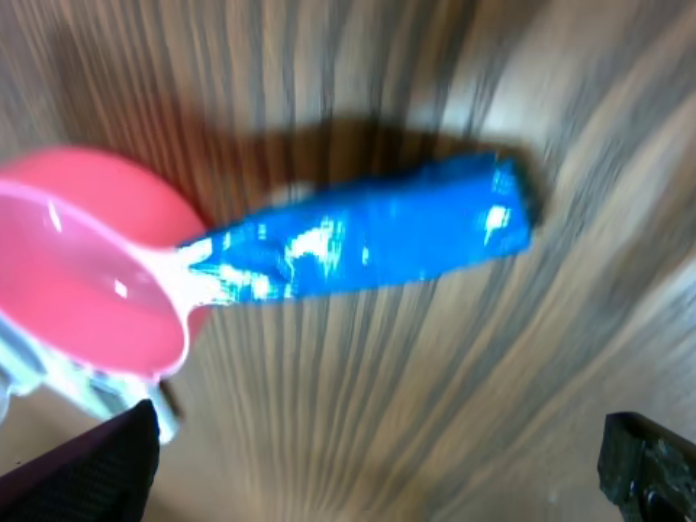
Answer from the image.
Query: Relative to the TCP, is the pink scoop @ (61, 226) off to the right?
Result: no
Query: Ignoring left-right and up-down, how far ahead of the fingers along the gripper's axis is the pink scoop @ (61, 226)?
Result: Looks like 64 millimeters.
Query: In camera terms, does the TCP go up or down to point at the pink scoop @ (61, 226)?
Result: Up, in the image.
